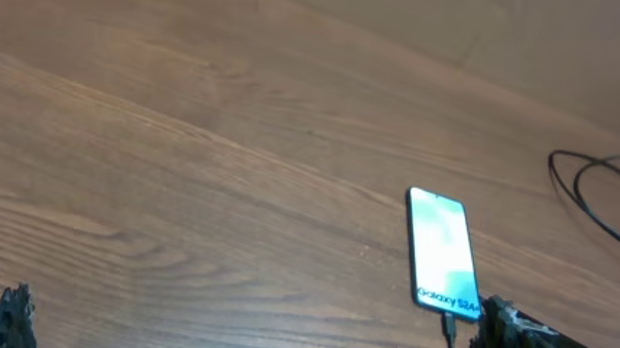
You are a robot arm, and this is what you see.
Please determine how far apart the point at (72, 197) and the point at (603, 39) are. I need it in m. Roughly is fine.
Answer:
Roughly 0.83 m.
Quick one: depth of the point at (6, 335)? I need it in m. Roughly is fine.
Answer:
Roughly 0.08 m.
Which has the larger distance to the camera, the point at (257, 195) or the point at (72, 197)?
Answer:
The point at (257, 195).
Let me check the distance from the point at (6, 335) to the point at (80, 181). I need it in m. Roughly is fine.
Answer:
Roughly 0.39 m.
